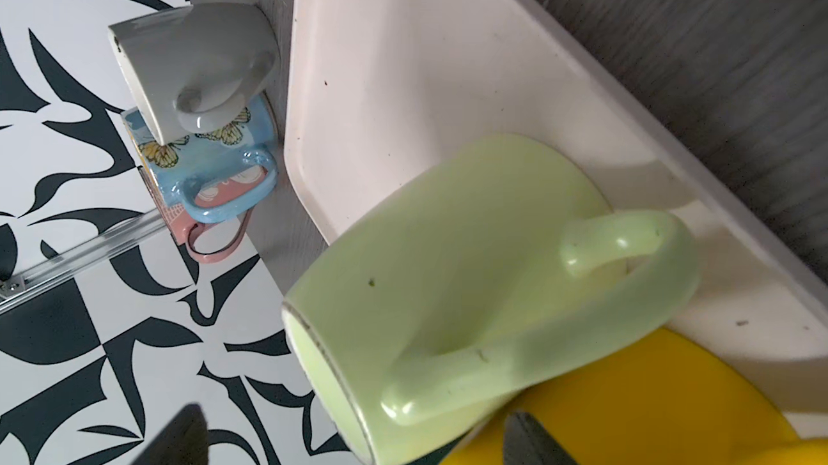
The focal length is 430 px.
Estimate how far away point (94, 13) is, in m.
0.458
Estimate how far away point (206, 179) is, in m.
0.367
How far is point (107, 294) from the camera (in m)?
0.751
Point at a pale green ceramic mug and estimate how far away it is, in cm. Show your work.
Position in the image: (472, 292)
Opposite edges: (426, 171), (540, 381)
Size in the image = √((540 − 426)² + (381 − 171)²) = 239 px
Actual size ≈ 7.1 cm
Depth = focal length × actual size ÷ size in the image = 430 × 7.1 ÷ 239 = 12.8 cm
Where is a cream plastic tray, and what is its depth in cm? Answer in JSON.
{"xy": [433, 60], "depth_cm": 18.7}
